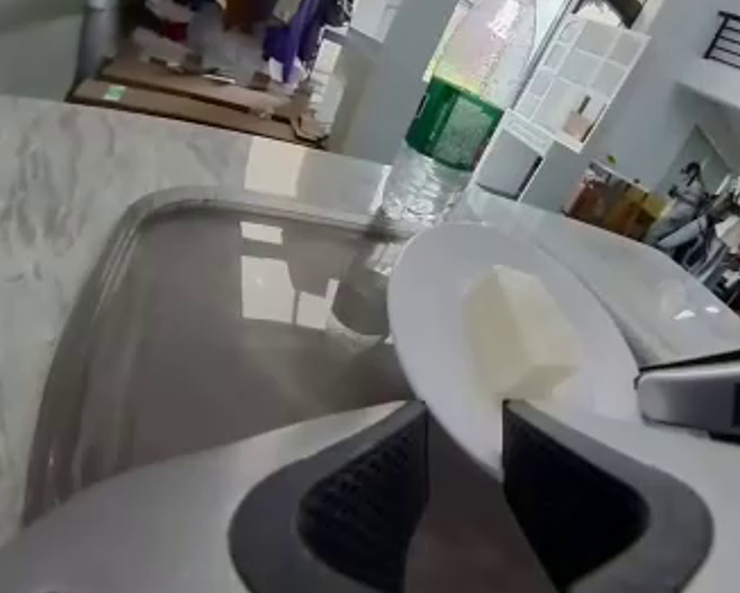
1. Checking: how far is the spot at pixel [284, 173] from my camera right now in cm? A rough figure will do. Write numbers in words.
twenty-seven centimetres
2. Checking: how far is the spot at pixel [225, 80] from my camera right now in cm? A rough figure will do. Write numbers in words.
one hundred eighty-nine centimetres
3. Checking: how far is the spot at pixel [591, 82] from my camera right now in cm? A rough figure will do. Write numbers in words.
two hundred two centimetres
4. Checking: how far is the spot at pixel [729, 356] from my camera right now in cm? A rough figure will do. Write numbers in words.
thirteen centimetres
